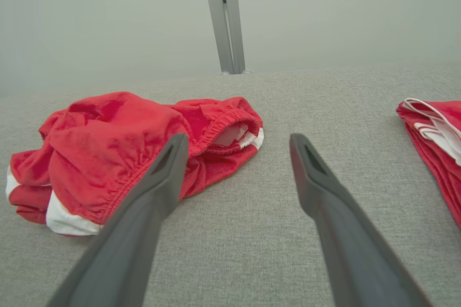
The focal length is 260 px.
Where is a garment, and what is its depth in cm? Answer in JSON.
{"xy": [72, 178], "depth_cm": 20.1}
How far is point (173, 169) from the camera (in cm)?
9.0
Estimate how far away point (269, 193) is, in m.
0.235
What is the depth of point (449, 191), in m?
0.206
